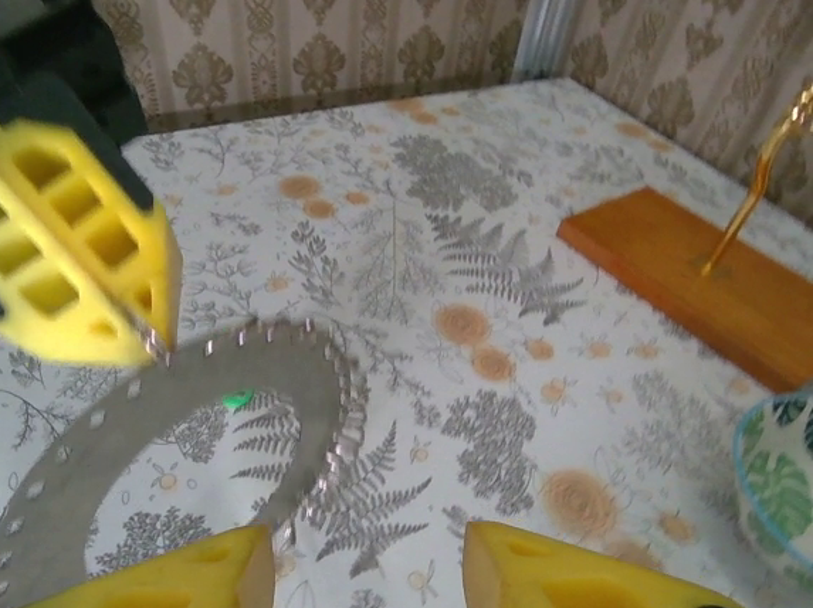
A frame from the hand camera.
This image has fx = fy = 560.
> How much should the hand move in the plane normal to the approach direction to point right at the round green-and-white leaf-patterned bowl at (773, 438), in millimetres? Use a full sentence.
Aligning the claw with the round green-and-white leaf-patterned bowl at (773, 438) in the gripper's own frame takes 232 millimetres right and 109 millimetres down.
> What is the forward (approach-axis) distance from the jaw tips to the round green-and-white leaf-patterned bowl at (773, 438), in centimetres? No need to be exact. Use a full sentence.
Along the tool axis, the round green-and-white leaf-patterned bowl at (773, 438) sits beyond the tool tip by 18 centimetres.
